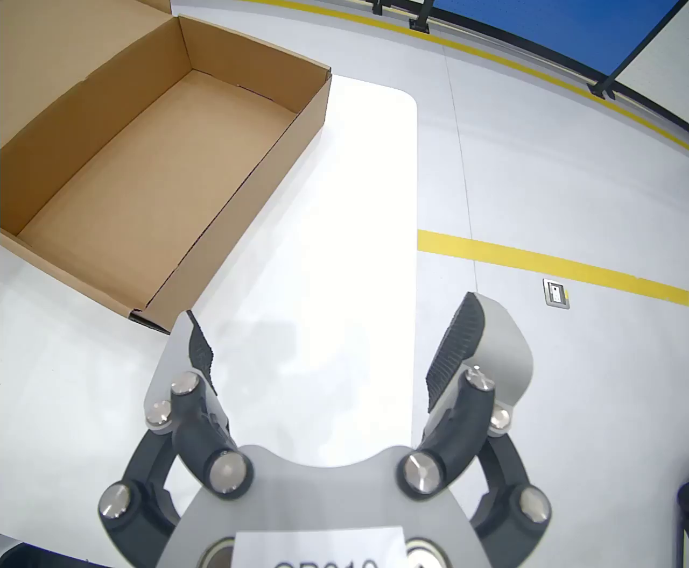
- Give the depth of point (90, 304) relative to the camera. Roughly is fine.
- 22 cm
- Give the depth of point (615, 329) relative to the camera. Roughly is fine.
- 94 cm
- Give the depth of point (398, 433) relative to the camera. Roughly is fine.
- 21 cm
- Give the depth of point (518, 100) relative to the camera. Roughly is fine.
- 135 cm
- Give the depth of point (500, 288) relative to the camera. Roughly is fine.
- 93 cm
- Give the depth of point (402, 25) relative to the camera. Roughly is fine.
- 143 cm
